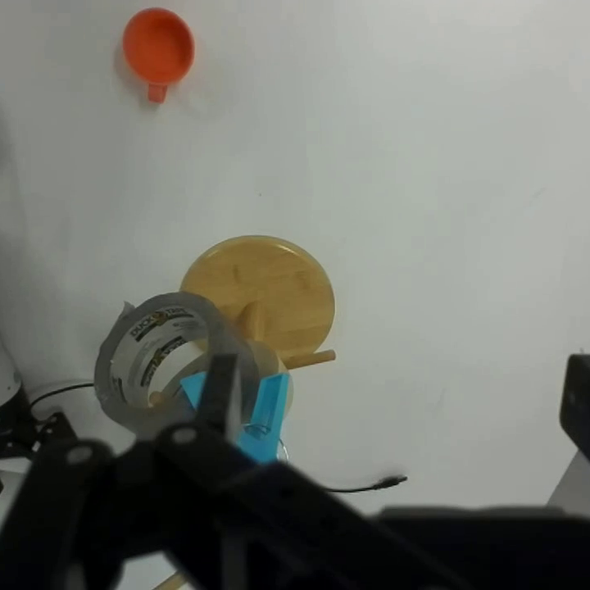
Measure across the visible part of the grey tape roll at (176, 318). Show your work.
Actual size ≈ 10.7 cm
Edges: (94, 376), (250, 350)
Size in the image = sqrt((250 - 94)^2 + (376 - 350)^2) = 158 px
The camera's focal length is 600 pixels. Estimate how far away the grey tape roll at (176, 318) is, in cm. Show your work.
Distance = focal length * actual size / size in the image = 600 * 10.7 / 158 = 40.6 cm
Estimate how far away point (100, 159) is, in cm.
57.6
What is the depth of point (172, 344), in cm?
44.6
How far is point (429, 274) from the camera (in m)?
0.62
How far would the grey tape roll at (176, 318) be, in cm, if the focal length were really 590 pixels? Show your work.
Distance = focal length * actual size / size in the image = 590 * 10.7 / 158 = 40.0 cm
